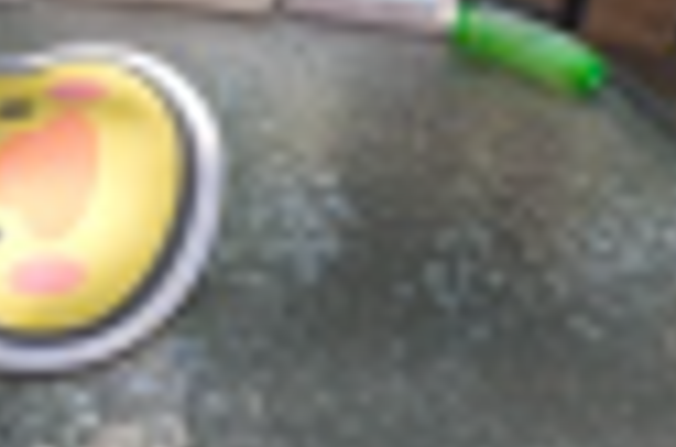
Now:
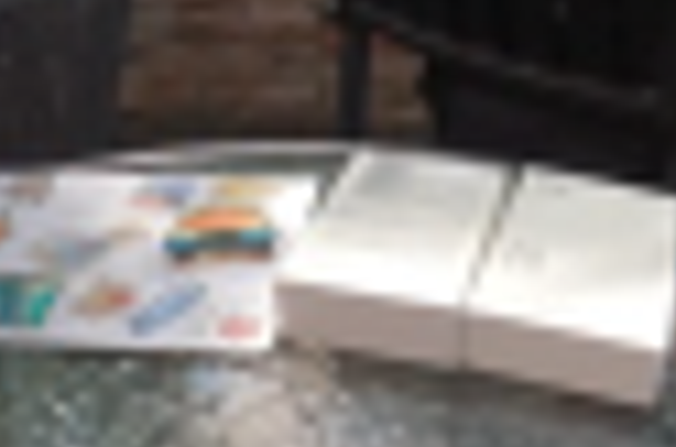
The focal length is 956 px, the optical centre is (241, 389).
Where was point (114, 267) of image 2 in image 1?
out of view
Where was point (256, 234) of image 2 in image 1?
out of view
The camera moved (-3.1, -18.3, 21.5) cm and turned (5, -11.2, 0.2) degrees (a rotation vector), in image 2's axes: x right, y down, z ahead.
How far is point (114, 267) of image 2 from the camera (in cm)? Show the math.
In image 1: out of view, so can't triangulate
Estimated depth ≈ 43.2 cm
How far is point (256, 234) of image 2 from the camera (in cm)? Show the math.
In image 1: out of view, so can't triangulate
Estimated depth ≈ 44.3 cm
